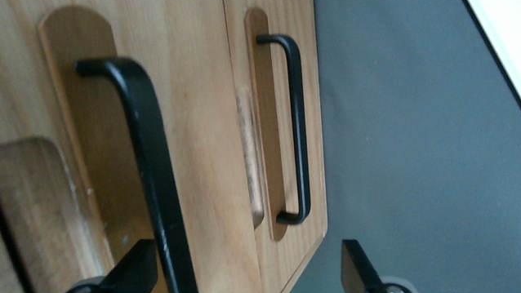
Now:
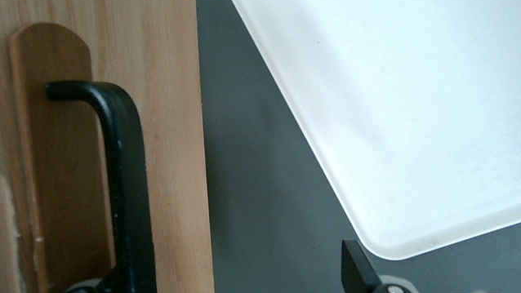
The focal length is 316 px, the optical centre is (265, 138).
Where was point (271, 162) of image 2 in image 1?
[445, 106]
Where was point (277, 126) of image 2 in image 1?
[459, 62]
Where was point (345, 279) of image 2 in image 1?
on the gripper
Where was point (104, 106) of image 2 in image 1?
moved
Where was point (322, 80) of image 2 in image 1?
out of view
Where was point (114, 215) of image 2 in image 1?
on the gripper
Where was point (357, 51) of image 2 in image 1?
out of view
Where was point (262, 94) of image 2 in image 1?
[441, 20]
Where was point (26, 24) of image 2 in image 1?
moved
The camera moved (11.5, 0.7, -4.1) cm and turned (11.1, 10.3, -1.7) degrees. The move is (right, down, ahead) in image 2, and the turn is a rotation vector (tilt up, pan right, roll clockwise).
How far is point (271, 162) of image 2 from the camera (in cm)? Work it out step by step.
In image 1: (445, 106)
Lens distortion: small
With the camera's turn undone = (445, 106) rotated by (-11.1, -10.3, 1.7) degrees = (376, 172)
Shift in x = 376 - 271 = 105 px
Pixels from centre = 376 - 265 = 111 px
Depth = (focal length · move right - pixels from centre · move ahead) / shift = (316 · 11.5 - 111 · (-4.1)) / 105 = (3634 - (-455.1)) / 105 = 4089.1 / 105 = 38.9 cm
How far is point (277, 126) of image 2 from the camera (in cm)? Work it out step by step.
In image 1: (459, 62)
Lens distortion: small
With the camera's turn undone = (459, 62) rotated by (-11.1, -10.3, 1.7) degrees = (385, 133)
Shift in x = 385 - 277 = 108 px
Pixels from centre = 385 - 265 = 120 px
Depth = (focal length · move right - pixels from centre · move ahead) / shift = (316 · 11.5 - 120 · (-4.1)) / 108 = (3634 - (-492)) / 108 = 4126 / 108 = 38.2 cm
